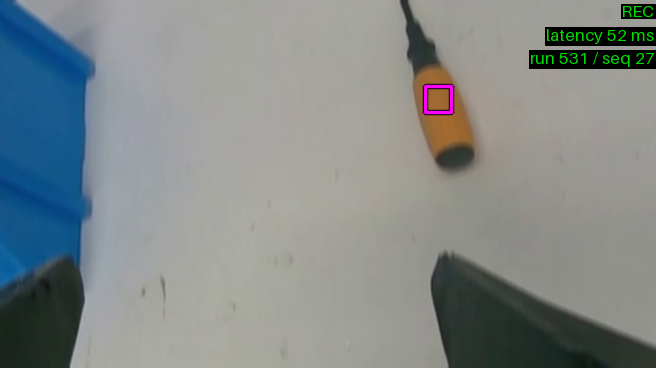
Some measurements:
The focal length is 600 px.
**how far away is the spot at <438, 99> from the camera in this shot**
approx. 29.2 cm

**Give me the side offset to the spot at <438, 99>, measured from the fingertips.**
right: 8.6 cm

